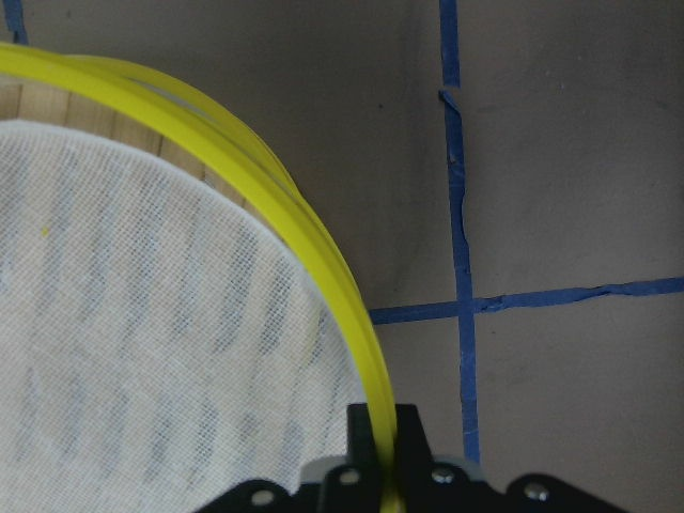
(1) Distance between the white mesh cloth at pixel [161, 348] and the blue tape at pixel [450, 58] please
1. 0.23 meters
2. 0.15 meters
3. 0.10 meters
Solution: 1
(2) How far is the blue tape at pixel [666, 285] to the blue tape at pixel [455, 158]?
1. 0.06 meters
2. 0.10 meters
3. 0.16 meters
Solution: 3
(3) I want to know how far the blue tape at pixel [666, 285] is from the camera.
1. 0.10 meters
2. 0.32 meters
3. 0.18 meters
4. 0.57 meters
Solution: 2
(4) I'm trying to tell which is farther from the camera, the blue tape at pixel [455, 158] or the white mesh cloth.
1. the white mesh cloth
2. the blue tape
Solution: 2
